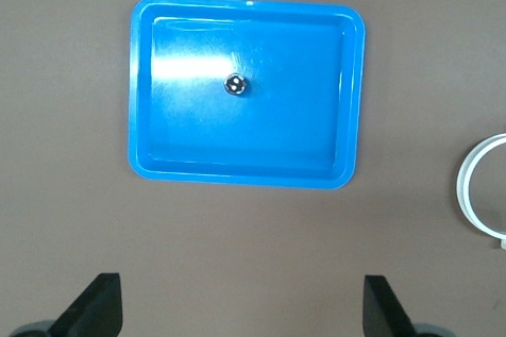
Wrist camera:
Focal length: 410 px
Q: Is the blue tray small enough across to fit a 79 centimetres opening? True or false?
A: true
